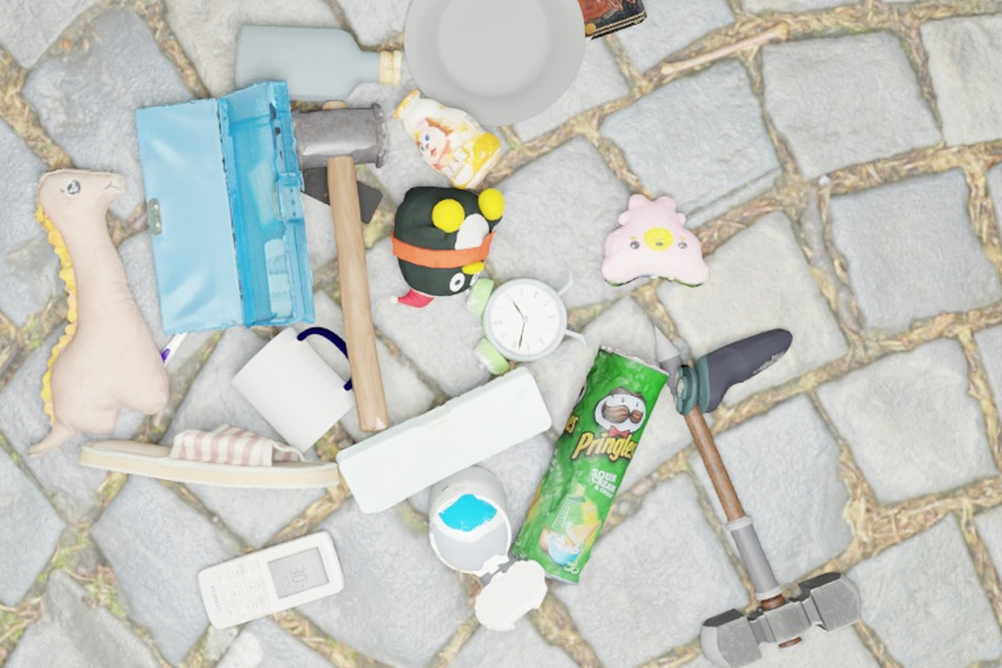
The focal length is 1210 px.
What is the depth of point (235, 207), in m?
1.137
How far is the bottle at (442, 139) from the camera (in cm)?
117.7
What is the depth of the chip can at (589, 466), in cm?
114.3
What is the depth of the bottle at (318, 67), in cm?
119.7
